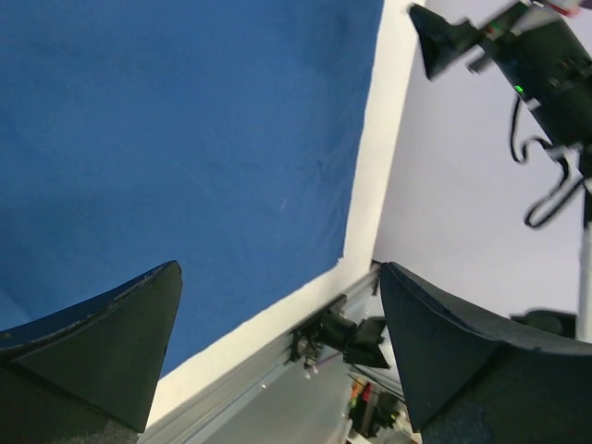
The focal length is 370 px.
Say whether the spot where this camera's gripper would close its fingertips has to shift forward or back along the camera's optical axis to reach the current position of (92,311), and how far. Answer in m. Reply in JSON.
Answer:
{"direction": "back", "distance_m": 0.058}

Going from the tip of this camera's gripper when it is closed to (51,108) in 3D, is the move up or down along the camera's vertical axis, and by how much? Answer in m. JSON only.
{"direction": "up", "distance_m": 0.090}

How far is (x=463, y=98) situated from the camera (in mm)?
780

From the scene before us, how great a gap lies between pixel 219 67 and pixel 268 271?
26.2cm

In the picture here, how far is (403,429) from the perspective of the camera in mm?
1530

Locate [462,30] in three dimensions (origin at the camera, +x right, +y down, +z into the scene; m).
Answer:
(0.147, -0.171, 0.314)

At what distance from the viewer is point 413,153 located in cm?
86.0

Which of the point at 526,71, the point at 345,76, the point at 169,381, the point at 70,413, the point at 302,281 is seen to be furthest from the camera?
the point at 302,281

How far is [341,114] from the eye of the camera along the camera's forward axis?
1.768ft

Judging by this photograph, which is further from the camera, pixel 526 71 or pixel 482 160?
pixel 482 160

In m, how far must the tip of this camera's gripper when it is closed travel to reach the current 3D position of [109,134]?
0.19

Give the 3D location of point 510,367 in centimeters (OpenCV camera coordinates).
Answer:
(3.6, 2.4, 6.0)

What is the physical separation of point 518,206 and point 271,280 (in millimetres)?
581

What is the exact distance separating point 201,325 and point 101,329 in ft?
1.07

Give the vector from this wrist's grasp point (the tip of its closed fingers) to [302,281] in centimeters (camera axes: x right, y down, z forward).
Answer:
(1.8, 7.1, 43.2)

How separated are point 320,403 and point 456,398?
854 mm

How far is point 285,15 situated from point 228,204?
0.686 feet

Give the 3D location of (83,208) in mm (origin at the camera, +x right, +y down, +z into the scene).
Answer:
(-149, -12, 256)

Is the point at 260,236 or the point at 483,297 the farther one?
the point at 483,297

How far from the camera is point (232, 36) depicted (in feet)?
1.08

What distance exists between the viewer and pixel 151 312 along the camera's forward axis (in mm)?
117

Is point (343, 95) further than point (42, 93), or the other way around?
point (343, 95)

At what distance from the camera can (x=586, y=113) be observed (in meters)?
0.31

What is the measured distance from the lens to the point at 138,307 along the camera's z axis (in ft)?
0.35

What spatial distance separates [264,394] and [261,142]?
40.9 cm

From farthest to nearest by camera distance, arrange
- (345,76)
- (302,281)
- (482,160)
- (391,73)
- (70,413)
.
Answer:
(482,160) → (391,73) → (302,281) → (345,76) → (70,413)

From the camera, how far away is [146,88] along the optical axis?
272 millimetres
